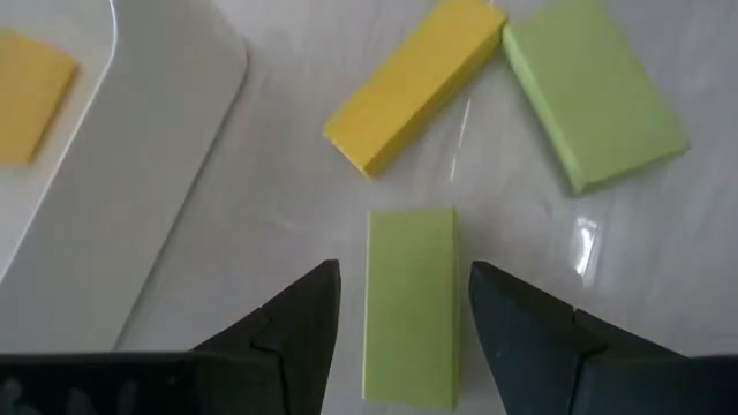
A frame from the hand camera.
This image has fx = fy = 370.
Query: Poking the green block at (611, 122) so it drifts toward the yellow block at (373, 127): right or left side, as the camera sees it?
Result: right
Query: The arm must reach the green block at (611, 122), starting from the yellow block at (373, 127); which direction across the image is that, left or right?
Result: right
